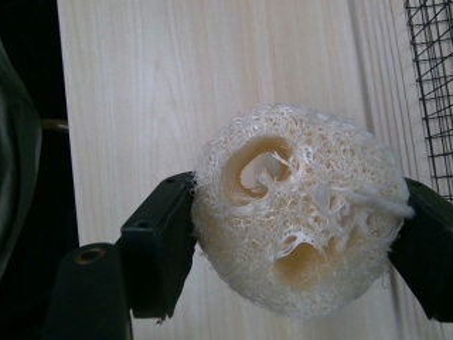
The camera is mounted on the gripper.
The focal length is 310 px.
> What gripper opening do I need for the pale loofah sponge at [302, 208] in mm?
58
